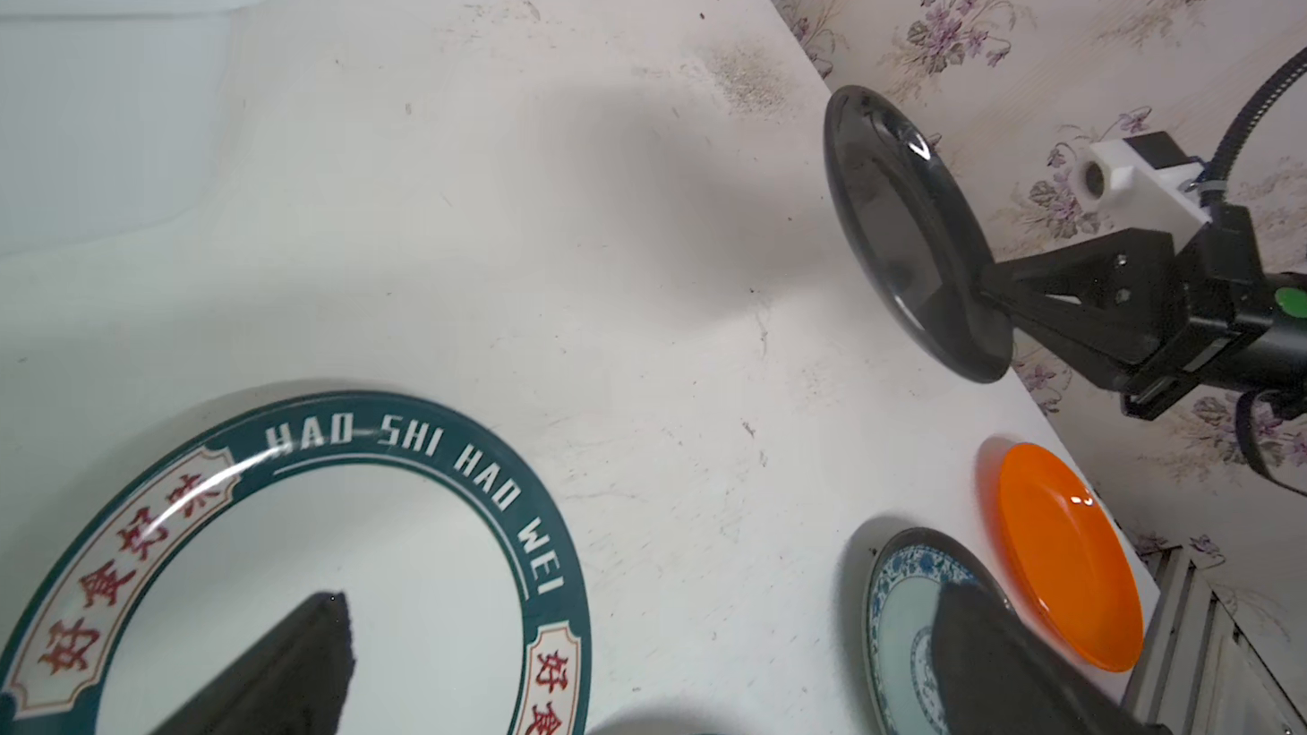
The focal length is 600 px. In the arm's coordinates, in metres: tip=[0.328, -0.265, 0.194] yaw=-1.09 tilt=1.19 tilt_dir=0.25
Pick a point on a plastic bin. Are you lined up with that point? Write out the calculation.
Plastic bin: pixel (12, 67)
Where the gripper would land if lowered straight down: (410, 708)
Error right in the image ≈ -0.149 m
Error up in the image ≈ 0.116 m
Image right, in the arm's axes = (cos(yaw), sin(yaw)) = (cos(-1.09), sin(-1.09)) = (0.462, -0.887)
Image up, in the arm's axes = (-sin(yaw), cos(yaw)) = (0.887, 0.462)
Move = error right · image right + error up · image up = -0.149 · (0.462, -0.887) + 0.116 · (0.887, 0.462) = (0.034, 0.186) m
Target = tip + move = (0.328, -0.265) + (0.034, 0.186) = (0.362, -0.079) m
Length of the move = √(0.034² + 0.186²) = 0.189 m
Lined up (within 0.02 m)? 0.189 ≥ 0.02, so no
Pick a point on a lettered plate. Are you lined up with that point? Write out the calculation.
Lettered plate: pixel (364, 496)
Where the gripper would land if lowered straight down: (410, 708)
Error right in the image ≈ -0.034 m
Error up in the image ≈ 0.065 m
Image right, in the arm's axes = (cos(yaw), sin(yaw)) = (cos(-1.09), sin(-1.09)) = (0.462, -0.887)
Image up, in the arm's axes = (-sin(yaw), cos(yaw)) = (0.887, 0.462)
Move = error right · image right + error up · image up = -0.034 · (0.462, -0.887) + 0.065 · (0.887, 0.462) = (0.042, 0.060) m
Target = tip + move = (0.328, -0.265) + (0.042, 0.060) = (0.370, -0.205) m
Length of the move = √(0.042² + 0.060²) = 0.073 m
Lined up (within 0.02 m)? 0.073 ≥ 0.02, so no
